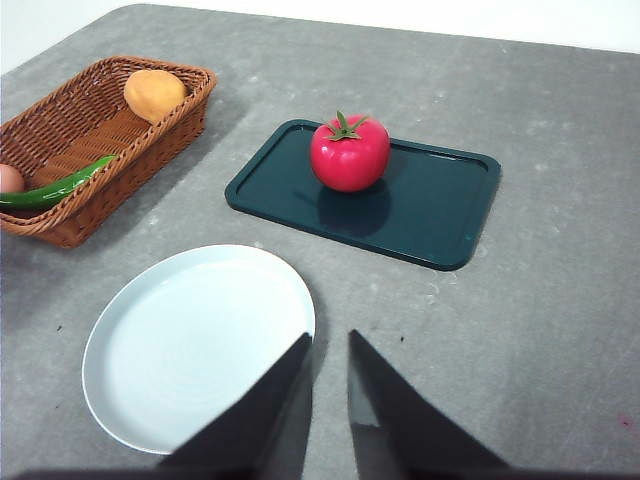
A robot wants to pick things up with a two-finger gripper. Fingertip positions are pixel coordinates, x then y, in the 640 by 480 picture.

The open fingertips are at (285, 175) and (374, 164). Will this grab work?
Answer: No

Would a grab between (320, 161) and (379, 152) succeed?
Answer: No

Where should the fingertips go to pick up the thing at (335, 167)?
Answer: [[305, 160], [394, 153]]

